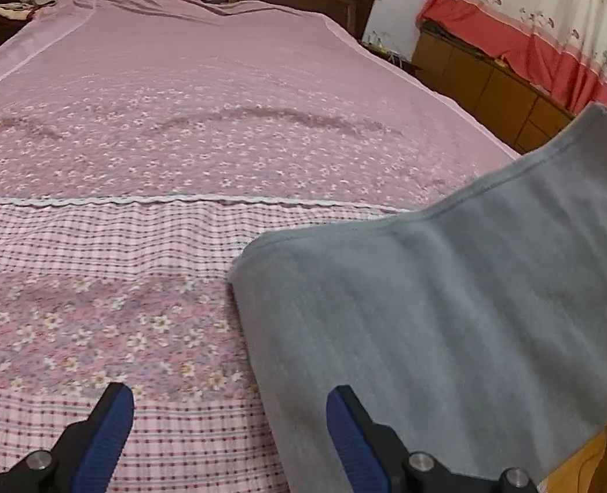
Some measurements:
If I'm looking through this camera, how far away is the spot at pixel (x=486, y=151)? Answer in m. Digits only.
0.741
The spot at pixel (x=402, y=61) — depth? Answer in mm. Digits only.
2116
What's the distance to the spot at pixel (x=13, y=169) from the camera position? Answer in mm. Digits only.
238
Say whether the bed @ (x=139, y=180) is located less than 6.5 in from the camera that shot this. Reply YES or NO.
NO.
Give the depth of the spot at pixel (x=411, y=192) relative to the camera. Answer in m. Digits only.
0.403
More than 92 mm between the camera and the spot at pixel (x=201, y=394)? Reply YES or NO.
YES.
